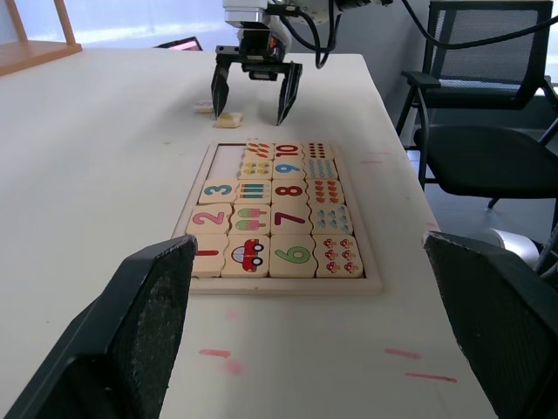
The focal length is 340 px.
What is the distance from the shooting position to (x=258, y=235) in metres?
0.23

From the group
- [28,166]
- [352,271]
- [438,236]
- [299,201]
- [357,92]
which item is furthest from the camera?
[357,92]

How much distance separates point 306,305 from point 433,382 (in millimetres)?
69

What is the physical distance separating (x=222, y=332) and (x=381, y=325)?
0.267ft

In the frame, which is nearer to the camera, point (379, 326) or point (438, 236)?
point (438, 236)

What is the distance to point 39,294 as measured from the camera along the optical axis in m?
0.19

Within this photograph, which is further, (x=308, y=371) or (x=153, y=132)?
(x=153, y=132)

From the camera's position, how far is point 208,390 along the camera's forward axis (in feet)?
0.49

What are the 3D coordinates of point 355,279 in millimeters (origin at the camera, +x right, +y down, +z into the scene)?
(45, 41, 201)

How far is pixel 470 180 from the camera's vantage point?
0.91 metres

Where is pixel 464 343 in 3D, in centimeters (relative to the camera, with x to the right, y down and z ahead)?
(4.5, 3.2, 8.2)

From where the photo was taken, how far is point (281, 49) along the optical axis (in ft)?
1.32

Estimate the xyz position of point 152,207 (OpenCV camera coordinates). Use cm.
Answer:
(-9.6, -0.1, 26.0)

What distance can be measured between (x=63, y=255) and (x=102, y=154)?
5.86 inches

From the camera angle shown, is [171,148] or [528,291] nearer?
[528,291]

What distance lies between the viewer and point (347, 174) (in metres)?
0.31

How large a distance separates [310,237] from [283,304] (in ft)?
0.18

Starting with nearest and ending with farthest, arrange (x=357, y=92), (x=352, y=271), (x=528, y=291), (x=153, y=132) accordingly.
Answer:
1. (x=528, y=291)
2. (x=352, y=271)
3. (x=153, y=132)
4. (x=357, y=92)

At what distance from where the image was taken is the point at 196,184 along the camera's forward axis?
0.929 ft

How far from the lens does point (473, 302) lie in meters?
0.08

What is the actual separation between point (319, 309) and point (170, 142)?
0.25 metres

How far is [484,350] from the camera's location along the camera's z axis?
0.07 metres

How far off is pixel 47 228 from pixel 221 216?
12.0cm
